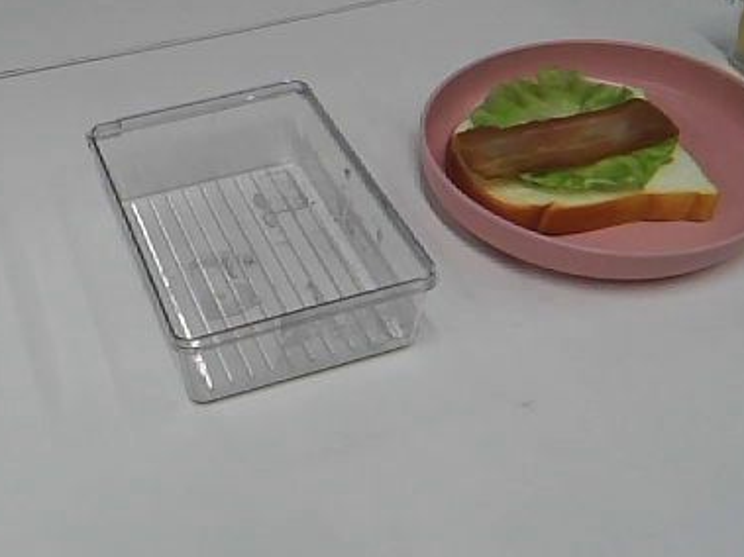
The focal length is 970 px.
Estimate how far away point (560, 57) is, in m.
0.628
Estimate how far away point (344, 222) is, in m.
0.557
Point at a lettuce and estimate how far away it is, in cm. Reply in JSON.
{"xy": [558, 93], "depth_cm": 59.6}
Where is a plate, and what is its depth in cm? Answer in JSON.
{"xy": [741, 142], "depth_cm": 57.7}
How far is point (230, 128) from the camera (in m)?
0.581
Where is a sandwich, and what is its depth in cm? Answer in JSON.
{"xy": [566, 151], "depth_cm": 55.0}
